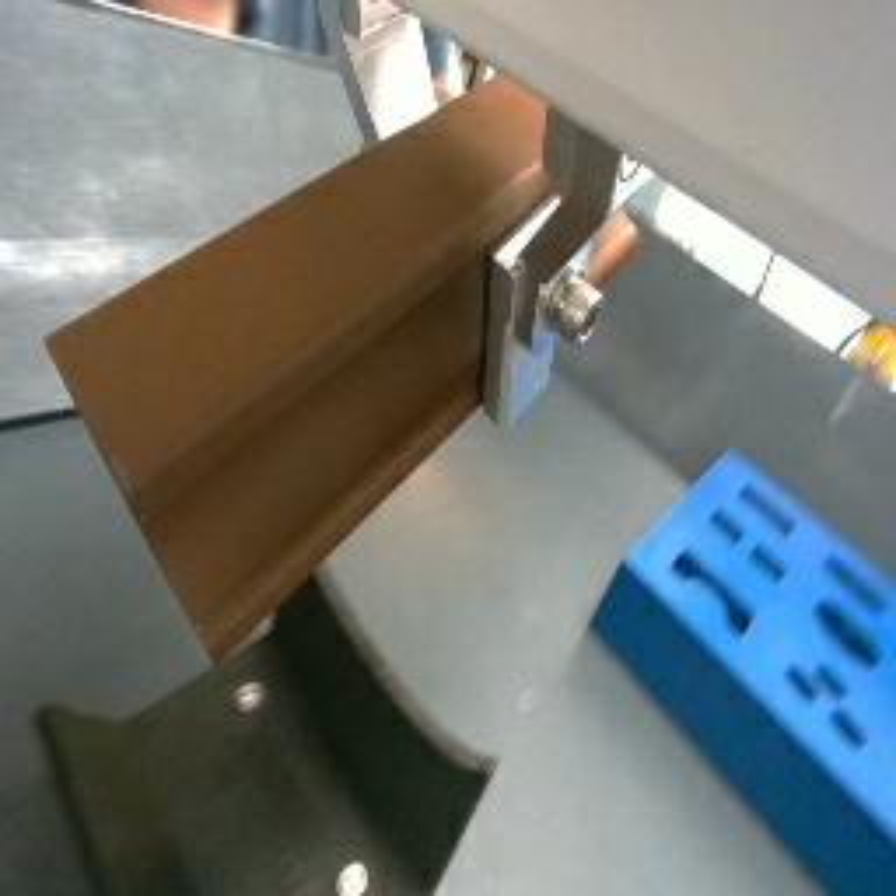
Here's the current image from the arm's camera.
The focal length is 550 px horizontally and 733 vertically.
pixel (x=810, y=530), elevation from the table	5.0 centimetres.
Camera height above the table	23.3 centimetres.
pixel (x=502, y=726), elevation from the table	0.0 centimetres.
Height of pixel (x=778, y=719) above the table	4.8 centimetres.
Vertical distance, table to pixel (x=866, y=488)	8.2 centimetres.
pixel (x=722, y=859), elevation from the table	0.0 centimetres.
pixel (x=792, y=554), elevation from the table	5.0 centimetres.
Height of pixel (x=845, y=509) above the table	6.3 centimetres.
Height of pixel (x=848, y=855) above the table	2.5 centimetres.
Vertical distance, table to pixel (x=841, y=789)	4.6 centimetres.
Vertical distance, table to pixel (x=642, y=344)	6.5 centimetres.
